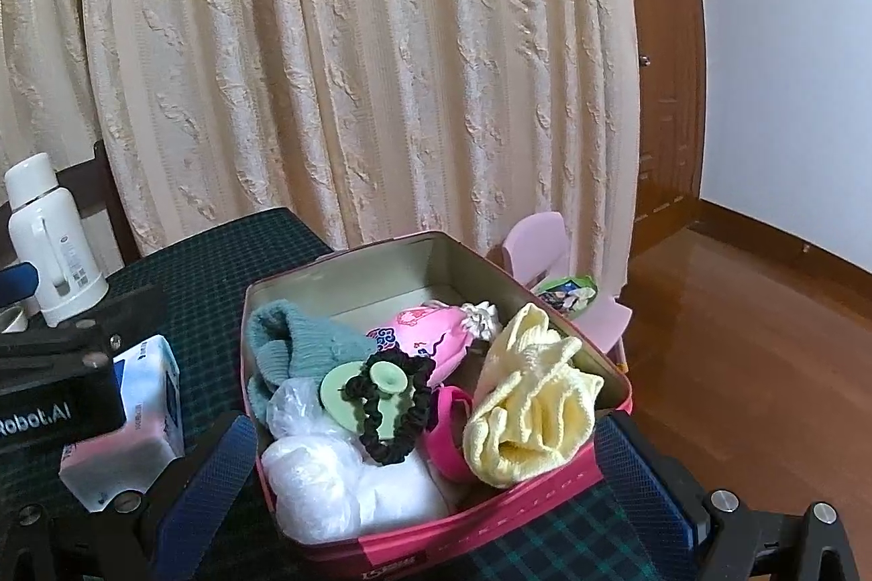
- farther from viewpoint the yellow cloth seen at (531,419) vs the black scrunchie seen at (363,389): The black scrunchie
- the black scrunchie seen at (363,389) physical width: 4 centimeters
